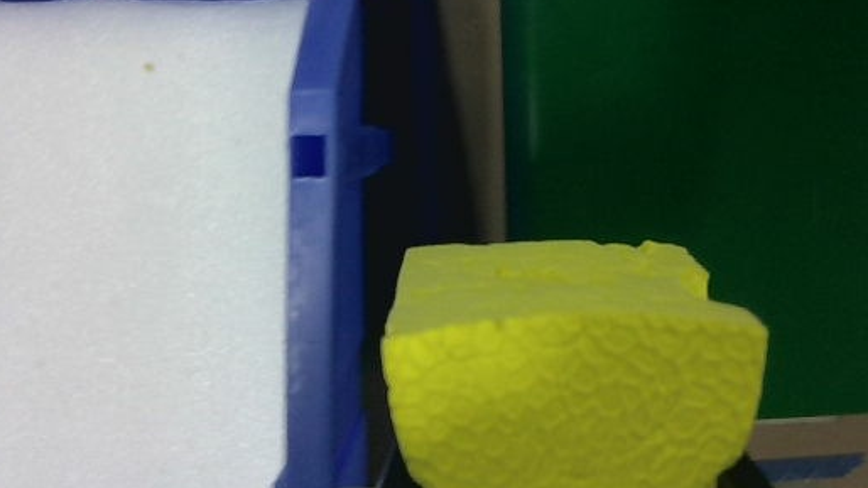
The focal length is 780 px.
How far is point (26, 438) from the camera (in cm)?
30.5
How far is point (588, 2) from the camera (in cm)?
26.2
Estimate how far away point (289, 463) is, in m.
0.203
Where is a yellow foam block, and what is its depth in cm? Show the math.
Pixel: (576, 392)
Edges: (390, 406), (755, 406)
Apparent size = 755 - 390 = 365 px
Real size ≈ 6.0 cm
Depth = focal length × real size / apparent size = 780 × 6.0 / 365 = 12.8 cm
